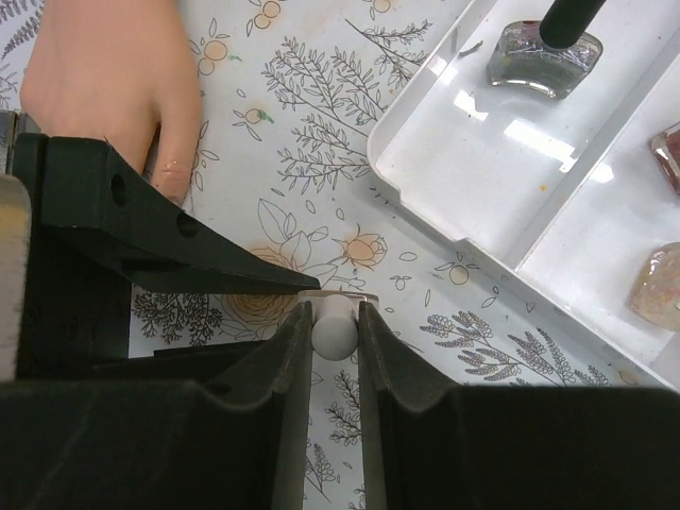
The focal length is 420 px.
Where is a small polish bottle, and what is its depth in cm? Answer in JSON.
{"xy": [546, 55], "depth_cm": 17.0}
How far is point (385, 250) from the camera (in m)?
0.204
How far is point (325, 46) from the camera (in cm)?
21.4
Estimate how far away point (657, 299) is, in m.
0.169
